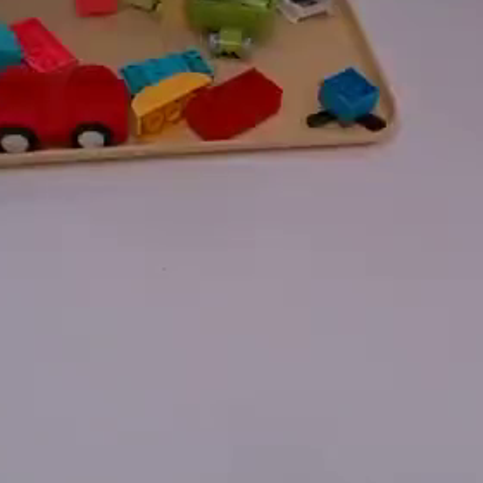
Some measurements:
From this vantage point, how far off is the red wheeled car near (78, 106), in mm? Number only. 443
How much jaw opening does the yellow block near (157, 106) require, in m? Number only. 0.030
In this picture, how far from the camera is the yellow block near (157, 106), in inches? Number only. 17.8
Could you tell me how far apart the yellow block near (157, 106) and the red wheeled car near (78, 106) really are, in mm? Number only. 51
